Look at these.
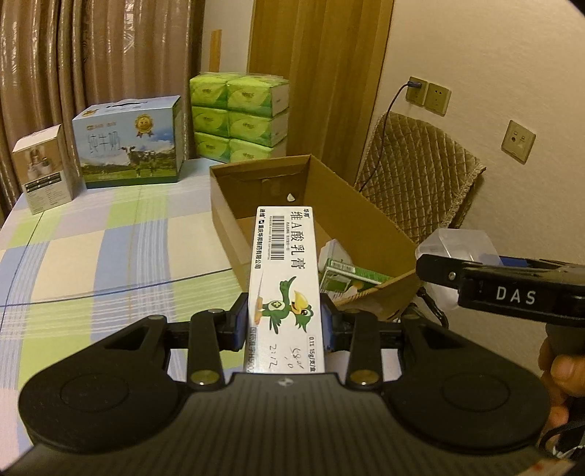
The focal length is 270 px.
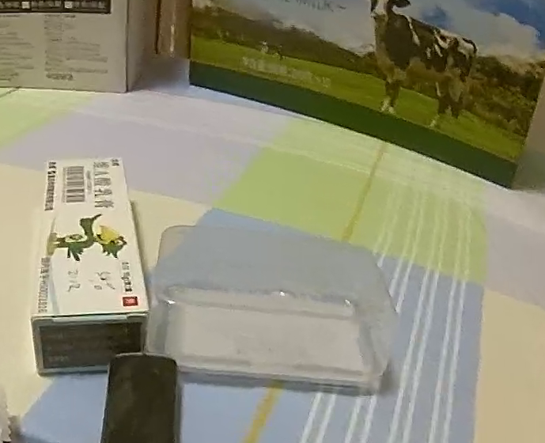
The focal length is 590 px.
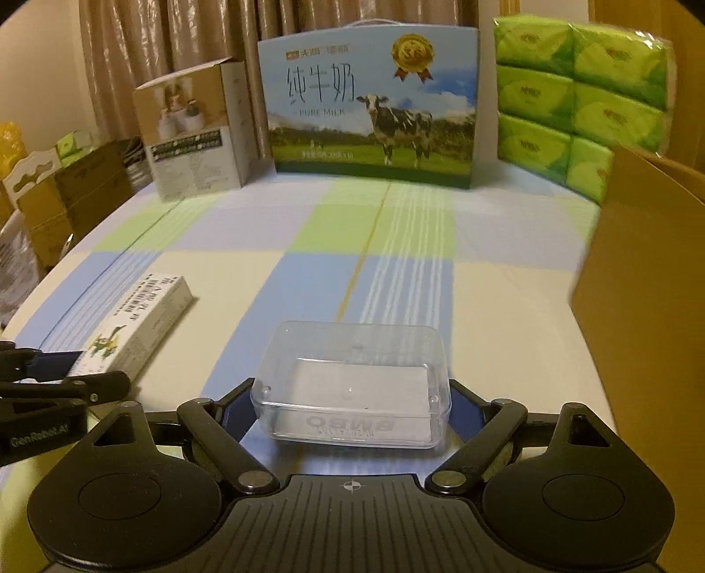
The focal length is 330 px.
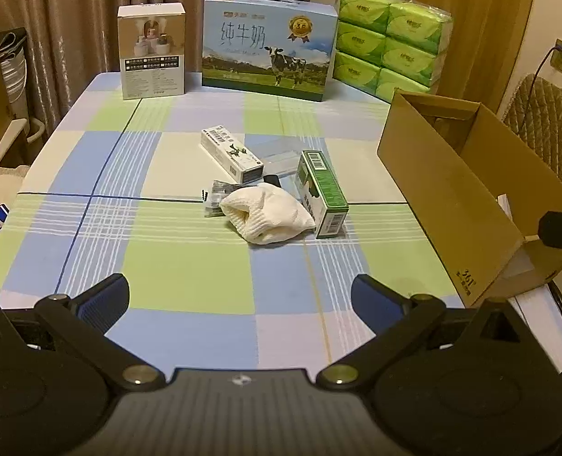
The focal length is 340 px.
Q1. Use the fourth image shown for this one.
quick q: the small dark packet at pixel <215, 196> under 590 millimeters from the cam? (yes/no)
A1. Yes.

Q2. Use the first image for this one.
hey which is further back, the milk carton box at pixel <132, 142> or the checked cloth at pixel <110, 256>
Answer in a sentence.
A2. The milk carton box is the more distant one.

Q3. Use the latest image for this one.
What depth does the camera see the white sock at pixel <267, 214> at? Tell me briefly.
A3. Estimated at 393 millimeters.

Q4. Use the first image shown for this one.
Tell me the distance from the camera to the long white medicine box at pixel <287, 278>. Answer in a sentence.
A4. That's 147 millimeters.

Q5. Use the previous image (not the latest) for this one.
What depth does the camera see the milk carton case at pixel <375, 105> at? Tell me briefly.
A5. 333 millimeters.

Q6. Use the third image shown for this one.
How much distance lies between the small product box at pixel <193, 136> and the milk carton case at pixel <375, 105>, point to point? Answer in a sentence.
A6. It's about 235 millimeters.

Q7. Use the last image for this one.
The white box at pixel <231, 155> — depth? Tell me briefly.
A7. Looks like 490 millimeters.

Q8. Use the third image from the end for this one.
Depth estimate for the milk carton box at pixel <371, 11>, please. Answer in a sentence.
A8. I'd say 405 millimeters.

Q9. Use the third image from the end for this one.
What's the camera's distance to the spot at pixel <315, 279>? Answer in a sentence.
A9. It's 265 millimeters away.

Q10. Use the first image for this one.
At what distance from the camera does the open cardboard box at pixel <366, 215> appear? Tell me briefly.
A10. Around 436 millimeters.

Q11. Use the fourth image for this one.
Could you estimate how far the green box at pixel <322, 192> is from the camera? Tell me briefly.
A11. Depth: 416 millimeters.

